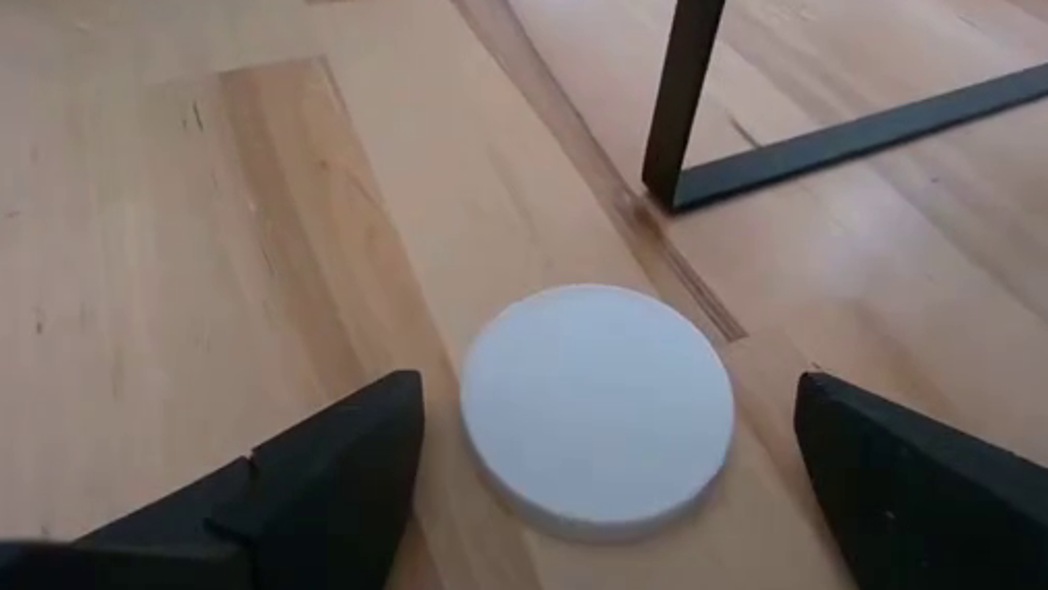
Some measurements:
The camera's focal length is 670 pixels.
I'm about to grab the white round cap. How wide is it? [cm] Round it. Approx. 5 centimeters
